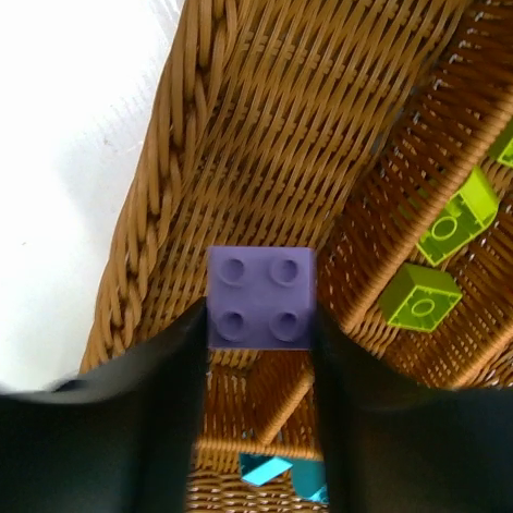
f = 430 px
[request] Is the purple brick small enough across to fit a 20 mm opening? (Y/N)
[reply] N
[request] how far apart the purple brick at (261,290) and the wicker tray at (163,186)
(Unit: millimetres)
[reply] 48 mm
